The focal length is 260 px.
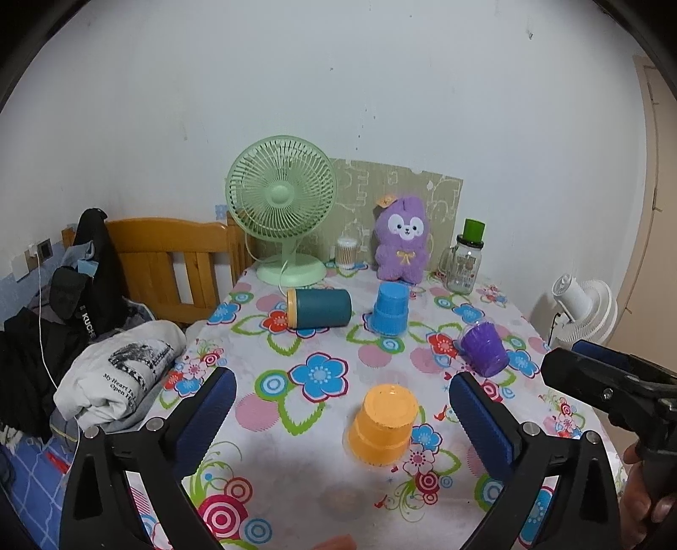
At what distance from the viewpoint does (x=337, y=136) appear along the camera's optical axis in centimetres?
57.8

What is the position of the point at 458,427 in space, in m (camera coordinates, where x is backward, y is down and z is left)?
(-0.283, 0.172, -0.153)

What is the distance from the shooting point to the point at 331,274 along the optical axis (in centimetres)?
66.4

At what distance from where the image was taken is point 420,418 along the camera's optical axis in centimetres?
29.9

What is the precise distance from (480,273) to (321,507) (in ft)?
2.586

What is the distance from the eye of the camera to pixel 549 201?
2.057 feet

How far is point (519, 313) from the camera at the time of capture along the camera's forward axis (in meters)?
0.558

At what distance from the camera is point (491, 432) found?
69mm

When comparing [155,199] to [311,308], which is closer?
[311,308]

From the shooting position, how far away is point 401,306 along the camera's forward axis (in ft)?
1.396

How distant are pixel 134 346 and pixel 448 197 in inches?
35.24

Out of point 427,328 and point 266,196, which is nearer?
point 266,196

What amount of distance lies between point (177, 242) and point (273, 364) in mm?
566

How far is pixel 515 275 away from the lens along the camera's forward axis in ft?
2.485

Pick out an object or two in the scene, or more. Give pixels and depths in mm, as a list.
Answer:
- orange cup [383,425]: 207 mm
- purple cup [485,353]: 355 mm
- teal cup [320,308]: 436 mm
- green fan [282,207]: 461 mm
- counter [296,499]: 198 mm
- blue cup [390,309]: 426 mm

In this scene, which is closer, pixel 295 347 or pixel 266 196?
pixel 295 347

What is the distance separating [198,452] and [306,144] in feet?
1.598

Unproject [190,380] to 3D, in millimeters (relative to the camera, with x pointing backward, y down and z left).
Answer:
(-316, 123, 217)
